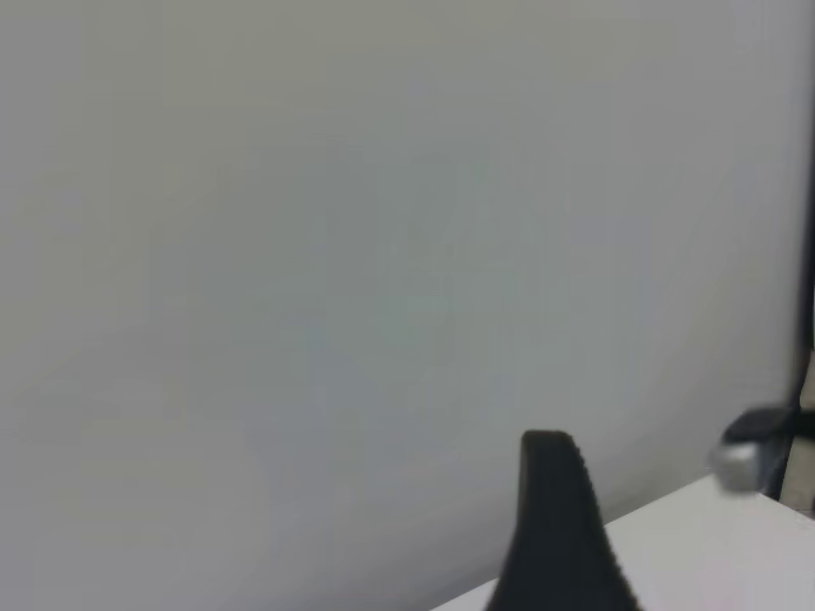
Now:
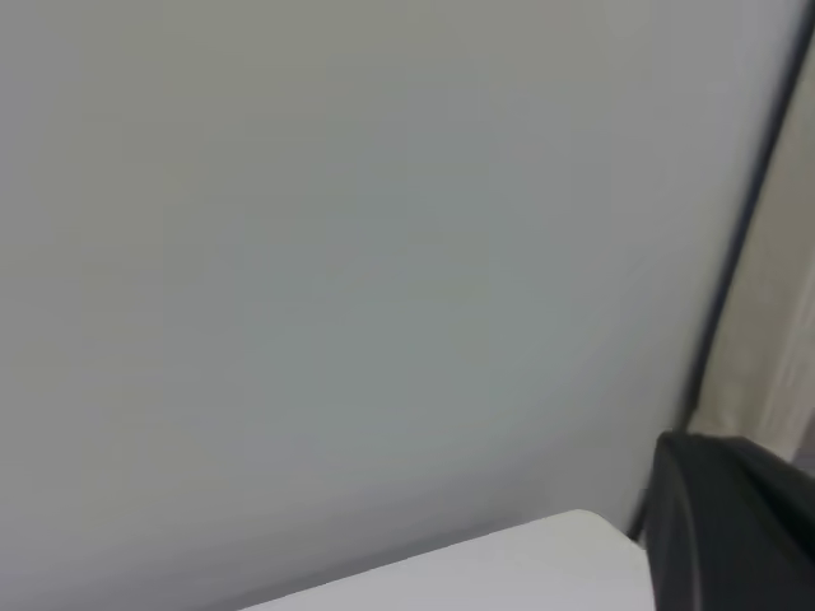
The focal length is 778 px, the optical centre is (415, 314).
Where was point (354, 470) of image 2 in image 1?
[459, 483]
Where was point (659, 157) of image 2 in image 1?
[705, 109]
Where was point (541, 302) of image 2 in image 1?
[613, 281]
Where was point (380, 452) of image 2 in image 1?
[481, 461]
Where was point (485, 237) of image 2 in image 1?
[541, 229]
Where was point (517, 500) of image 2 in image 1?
[633, 483]
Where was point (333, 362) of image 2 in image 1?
[415, 382]
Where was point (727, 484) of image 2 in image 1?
on the gripper
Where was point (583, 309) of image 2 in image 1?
[660, 279]
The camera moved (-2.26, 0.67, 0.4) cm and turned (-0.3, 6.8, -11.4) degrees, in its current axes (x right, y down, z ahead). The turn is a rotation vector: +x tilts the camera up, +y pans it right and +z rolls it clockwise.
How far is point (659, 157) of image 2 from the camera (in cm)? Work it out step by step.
Same point in image 1: (705, 109)
Lens distortion: small
With the camera's turn undone = (705, 109) rotated by (0.3, -6.8, 11.4) degrees = (638, 163)
Disparity in x = 638 − 659 = -21 px
Pixels from centre = 638 − 415 = 223 px
Depth = (focal length × move right − pixels from centre × move ahead) / disparity = (778 × (-2.26) − 223 × 0.4) / (-21) = (-1758.28 − 89.2) / (-21) = -1847.48 / (-21) = 88.0 cm
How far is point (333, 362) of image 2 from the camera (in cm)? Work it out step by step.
Same point in image 1: (415, 382)
Lens distortion: small
With the camera's turn undone = (415, 382) rotated by (0.3, -6.8, 11.4) degrees = (310, 368)
Disparity in x = 310 − 333 = -23 px
Pixels from centre = 310 − 415 = -105 px
Depth = (focal length × move right − pixels from centre × move ahead) / disparity = (778 × (-2.26) − (-105) × 0.4) / (-23) = (-1758.28 − (-42)) / (-23) = -1716.28 / (-23) = 74.6 cm
